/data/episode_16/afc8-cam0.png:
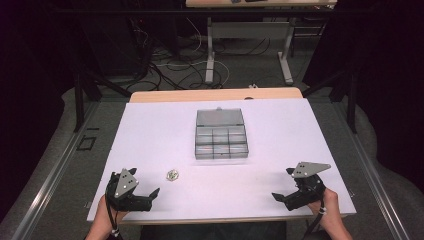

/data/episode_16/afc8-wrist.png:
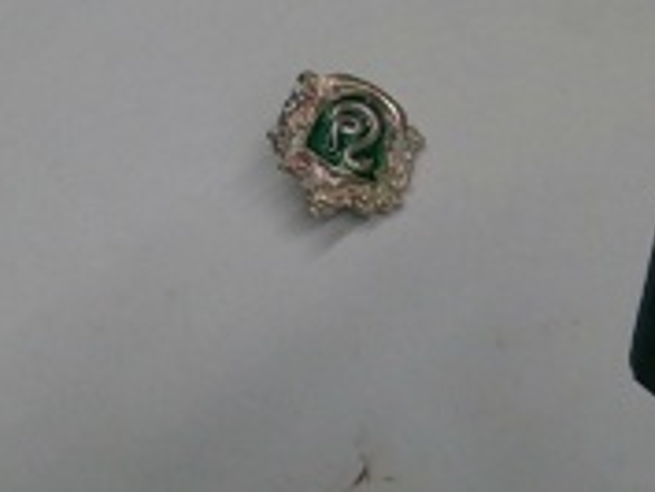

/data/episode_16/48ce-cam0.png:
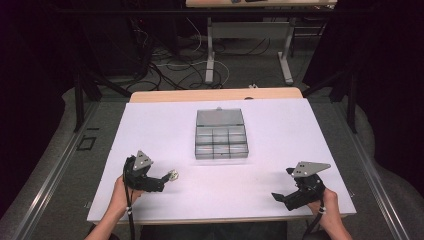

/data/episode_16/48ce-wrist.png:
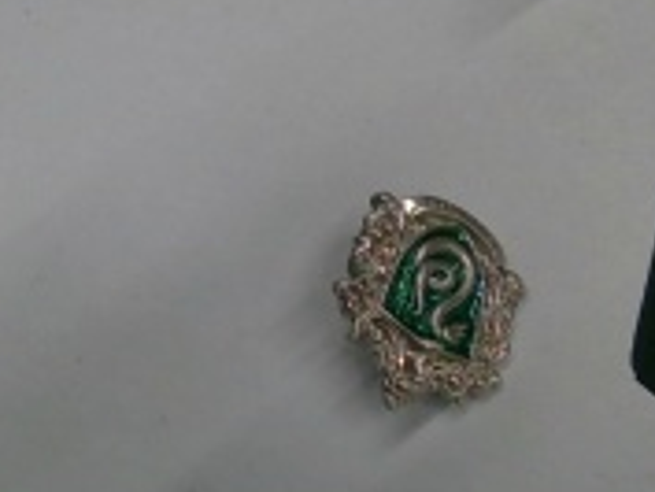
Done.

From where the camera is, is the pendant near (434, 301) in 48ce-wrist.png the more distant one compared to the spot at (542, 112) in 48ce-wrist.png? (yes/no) no
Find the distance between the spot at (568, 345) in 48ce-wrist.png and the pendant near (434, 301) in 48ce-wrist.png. Best guess: 28 mm.
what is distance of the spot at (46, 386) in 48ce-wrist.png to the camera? The spot at (46, 386) in 48ce-wrist.png sits about 145 mm away.
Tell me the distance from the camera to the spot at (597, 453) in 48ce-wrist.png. About 148 mm.
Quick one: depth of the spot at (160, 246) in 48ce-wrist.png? Maybe 160 mm.
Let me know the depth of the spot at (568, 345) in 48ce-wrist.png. Estimated at 156 mm.
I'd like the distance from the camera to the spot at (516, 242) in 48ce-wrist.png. Looks like 165 mm.
